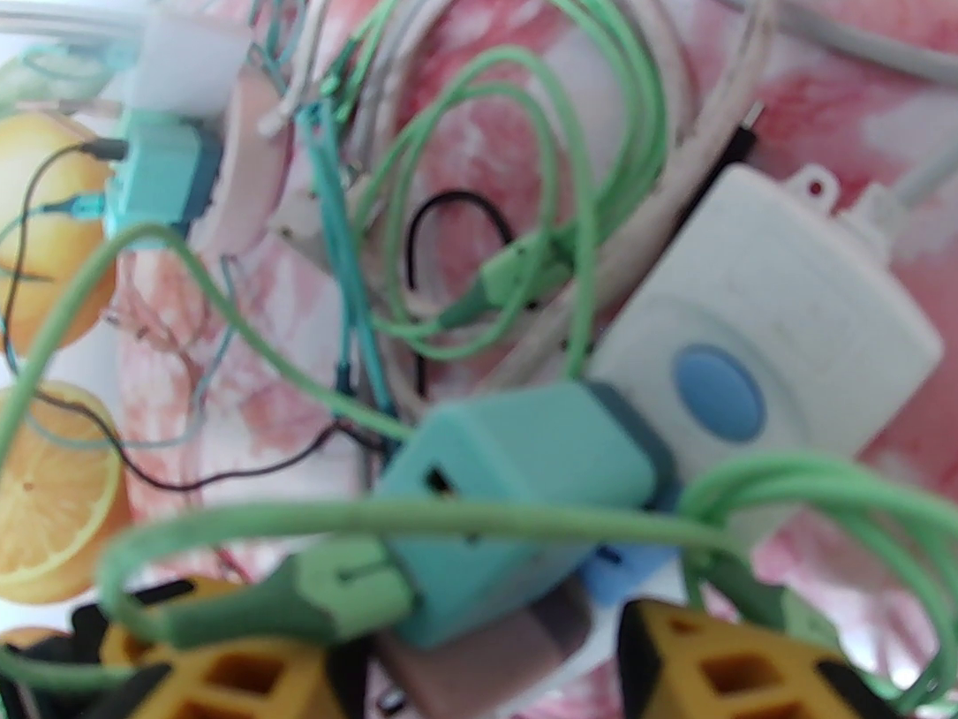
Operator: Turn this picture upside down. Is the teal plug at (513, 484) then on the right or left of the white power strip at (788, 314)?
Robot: right
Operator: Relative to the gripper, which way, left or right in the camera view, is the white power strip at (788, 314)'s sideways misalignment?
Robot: right
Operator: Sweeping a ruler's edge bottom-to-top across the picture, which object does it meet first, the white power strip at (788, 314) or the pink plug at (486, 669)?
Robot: the pink plug
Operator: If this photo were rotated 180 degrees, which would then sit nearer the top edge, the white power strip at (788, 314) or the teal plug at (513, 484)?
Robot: the teal plug
